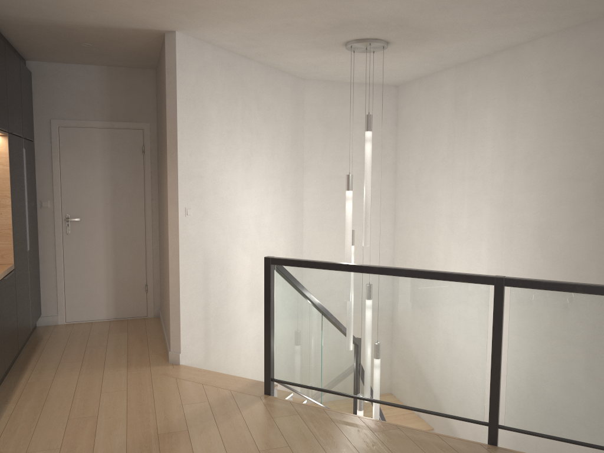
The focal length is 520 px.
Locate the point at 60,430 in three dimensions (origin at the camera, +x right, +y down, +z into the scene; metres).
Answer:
(-1.49, 1.26, 3.22)

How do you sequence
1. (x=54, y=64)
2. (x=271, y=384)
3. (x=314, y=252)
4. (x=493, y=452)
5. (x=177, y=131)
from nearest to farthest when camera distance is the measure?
(x=493, y=452) → (x=271, y=384) → (x=177, y=131) → (x=54, y=64) → (x=314, y=252)

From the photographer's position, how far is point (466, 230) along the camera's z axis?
5.23m

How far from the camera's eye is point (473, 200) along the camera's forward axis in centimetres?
512

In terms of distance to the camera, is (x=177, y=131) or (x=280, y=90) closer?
(x=177, y=131)

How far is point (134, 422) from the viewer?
334 centimetres

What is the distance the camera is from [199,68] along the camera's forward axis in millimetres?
4393

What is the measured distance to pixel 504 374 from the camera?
476 centimetres

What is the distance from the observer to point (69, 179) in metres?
5.43

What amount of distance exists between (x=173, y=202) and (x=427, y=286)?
2179 mm

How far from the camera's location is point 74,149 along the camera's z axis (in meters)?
5.41

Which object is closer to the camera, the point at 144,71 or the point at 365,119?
the point at 365,119

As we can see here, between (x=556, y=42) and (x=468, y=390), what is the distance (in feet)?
9.12

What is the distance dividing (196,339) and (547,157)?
3283mm

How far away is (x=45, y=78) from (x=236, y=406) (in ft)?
12.6

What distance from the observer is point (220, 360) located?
4.87m

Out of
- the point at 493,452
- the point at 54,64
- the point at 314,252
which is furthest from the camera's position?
the point at 314,252

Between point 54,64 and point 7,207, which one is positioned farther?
point 54,64

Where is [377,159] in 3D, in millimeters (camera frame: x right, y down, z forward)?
(942, -832, 6501)

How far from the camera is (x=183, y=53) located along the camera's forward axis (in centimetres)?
420

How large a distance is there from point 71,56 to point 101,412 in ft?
11.0

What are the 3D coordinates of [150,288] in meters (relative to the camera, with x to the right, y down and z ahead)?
(-1.67, 0.68, 5.78)

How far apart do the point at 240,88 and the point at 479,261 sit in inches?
111
